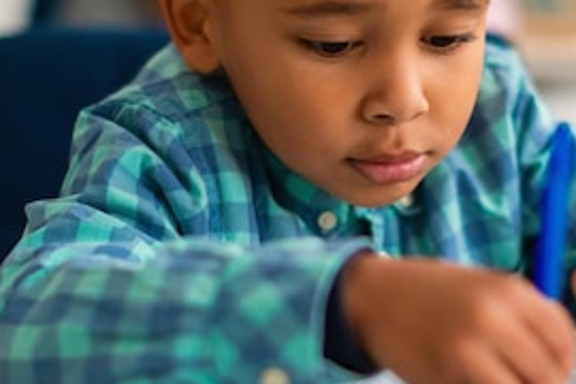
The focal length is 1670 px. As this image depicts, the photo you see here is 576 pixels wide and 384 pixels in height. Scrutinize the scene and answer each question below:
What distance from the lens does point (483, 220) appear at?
1.21m

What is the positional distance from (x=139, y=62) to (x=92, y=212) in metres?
0.53

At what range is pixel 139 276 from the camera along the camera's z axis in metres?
0.83

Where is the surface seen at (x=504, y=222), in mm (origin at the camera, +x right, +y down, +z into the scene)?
(157, 23, 1213)

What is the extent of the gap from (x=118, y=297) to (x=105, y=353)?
1.1 inches

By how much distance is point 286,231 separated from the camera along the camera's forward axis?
3.66 feet

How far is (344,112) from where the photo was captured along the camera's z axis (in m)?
0.98

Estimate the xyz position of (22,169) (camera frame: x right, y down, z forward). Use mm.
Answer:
(-222, -19, 1427)

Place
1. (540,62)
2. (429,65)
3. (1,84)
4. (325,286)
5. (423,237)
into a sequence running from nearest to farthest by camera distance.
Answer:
(325,286)
(429,65)
(423,237)
(1,84)
(540,62)

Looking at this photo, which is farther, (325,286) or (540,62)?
(540,62)

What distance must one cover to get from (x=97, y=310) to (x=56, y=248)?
82mm

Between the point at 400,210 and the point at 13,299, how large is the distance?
15.7 inches

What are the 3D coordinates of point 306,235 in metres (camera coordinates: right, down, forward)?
(0.01, 0.03, 1.13)

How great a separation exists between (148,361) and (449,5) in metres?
0.29

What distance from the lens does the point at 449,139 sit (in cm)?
102

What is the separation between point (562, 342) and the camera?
729 millimetres

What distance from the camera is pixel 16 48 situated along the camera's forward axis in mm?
1466

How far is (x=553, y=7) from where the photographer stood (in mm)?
4459

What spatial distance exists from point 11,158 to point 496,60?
43 cm

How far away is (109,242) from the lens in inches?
37.0

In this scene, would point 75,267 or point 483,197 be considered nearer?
point 75,267

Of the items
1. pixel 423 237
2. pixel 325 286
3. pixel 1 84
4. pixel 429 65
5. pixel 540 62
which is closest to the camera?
pixel 325 286

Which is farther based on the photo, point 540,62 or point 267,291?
point 540,62
